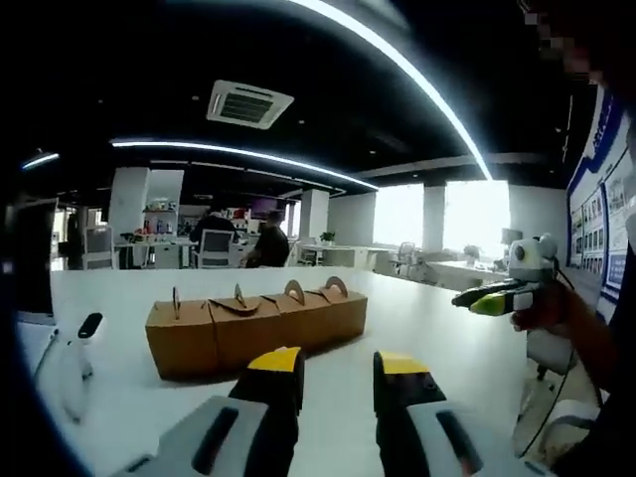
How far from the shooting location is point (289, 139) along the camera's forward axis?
3.16 m

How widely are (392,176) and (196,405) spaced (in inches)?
204.17

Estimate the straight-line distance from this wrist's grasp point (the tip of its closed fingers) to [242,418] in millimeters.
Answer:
82

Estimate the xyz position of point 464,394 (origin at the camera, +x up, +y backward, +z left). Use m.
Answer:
(-0.196, -0.206, -0.187)

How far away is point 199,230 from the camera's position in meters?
2.27

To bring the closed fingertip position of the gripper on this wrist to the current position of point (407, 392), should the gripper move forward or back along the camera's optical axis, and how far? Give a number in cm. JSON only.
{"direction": "back", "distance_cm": 6.1}

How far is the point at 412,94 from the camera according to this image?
1811 mm

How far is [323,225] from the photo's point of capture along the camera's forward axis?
5816 millimetres

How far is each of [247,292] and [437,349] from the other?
575mm

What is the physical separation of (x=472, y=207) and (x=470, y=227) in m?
0.44

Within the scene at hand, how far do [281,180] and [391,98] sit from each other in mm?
3705

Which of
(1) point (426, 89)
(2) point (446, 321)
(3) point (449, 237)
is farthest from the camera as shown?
(3) point (449, 237)

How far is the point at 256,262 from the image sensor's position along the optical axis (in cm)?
234.3

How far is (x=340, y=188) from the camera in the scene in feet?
18.52

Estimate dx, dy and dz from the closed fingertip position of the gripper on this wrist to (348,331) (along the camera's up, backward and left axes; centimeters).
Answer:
(-9.9, -27.2, -3.3)

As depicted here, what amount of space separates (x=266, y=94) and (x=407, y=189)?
398.1cm

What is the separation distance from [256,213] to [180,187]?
5.484 feet

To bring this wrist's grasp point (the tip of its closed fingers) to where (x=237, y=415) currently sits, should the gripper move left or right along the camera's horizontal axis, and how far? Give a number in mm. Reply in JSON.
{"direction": "left", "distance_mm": 29}

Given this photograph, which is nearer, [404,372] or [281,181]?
[404,372]

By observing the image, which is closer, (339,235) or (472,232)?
(472,232)

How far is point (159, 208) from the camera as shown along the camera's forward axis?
2675 mm

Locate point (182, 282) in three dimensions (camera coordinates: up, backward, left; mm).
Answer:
(-102, -642, 570)

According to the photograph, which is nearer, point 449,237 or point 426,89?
point 426,89

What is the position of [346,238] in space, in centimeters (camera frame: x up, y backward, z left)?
(46.8, -588.2, -37.6)

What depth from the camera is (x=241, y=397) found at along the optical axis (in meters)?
0.06

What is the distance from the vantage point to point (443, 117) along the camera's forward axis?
6.973ft

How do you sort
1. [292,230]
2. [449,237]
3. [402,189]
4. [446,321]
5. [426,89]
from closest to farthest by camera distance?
[446,321], [426,89], [449,237], [402,189], [292,230]
